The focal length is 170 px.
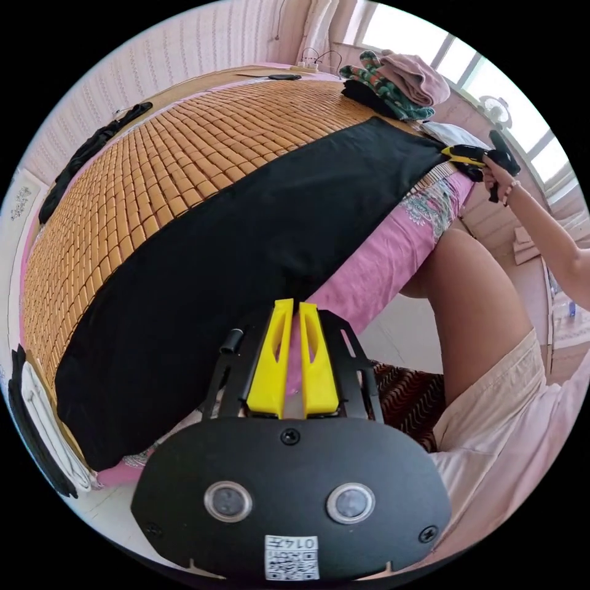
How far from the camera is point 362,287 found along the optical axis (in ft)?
0.722

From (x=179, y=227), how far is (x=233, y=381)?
0.222 meters

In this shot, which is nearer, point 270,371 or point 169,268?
point 270,371

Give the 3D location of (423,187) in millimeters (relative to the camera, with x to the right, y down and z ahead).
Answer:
(301, -268, 289)

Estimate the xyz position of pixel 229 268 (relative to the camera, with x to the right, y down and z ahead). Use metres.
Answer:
(-0.075, -0.037, 0.186)

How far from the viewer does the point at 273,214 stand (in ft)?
0.676

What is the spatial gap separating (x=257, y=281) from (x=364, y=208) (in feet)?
0.638

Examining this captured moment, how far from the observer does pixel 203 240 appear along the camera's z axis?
0.616 ft

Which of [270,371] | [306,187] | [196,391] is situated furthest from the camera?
[306,187]

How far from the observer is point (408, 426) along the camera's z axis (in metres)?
0.272

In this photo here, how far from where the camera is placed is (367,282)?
0.730 ft

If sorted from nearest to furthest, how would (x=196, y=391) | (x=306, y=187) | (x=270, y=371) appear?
(x=270, y=371) → (x=196, y=391) → (x=306, y=187)

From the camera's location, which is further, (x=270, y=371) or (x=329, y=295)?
(x=329, y=295)

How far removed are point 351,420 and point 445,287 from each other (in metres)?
0.389

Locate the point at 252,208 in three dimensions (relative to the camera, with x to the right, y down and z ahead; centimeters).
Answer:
(-5.7, -12.2, 20.7)

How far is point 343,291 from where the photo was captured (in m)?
0.213

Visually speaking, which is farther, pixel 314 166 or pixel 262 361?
pixel 314 166

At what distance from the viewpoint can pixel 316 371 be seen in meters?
0.075

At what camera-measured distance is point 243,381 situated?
68 millimetres

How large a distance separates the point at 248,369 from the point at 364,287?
19.3 cm

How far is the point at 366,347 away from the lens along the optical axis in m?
0.807

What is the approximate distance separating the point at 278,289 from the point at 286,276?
17mm

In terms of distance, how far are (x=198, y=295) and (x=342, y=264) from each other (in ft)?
0.585
